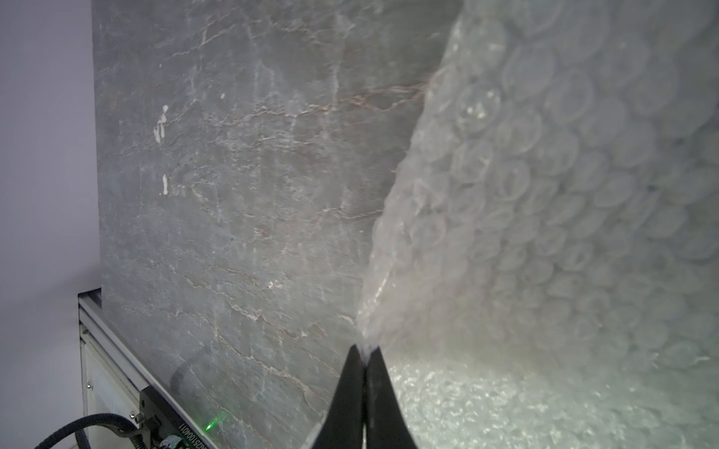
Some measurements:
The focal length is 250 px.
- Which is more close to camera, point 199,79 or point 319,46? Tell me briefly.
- Point 319,46 is nearer.
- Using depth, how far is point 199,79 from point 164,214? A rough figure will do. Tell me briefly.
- Around 0.13 meters.
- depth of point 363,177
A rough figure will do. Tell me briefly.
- Approximately 0.15 meters.
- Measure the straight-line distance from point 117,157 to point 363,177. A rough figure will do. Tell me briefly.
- 0.32 meters or so.
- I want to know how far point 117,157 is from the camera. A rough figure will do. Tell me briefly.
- About 0.29 meters from the camera.
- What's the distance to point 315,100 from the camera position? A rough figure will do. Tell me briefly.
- That's 0.16 meters.
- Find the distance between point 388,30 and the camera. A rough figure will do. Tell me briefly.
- Maybe 0.13 meters.
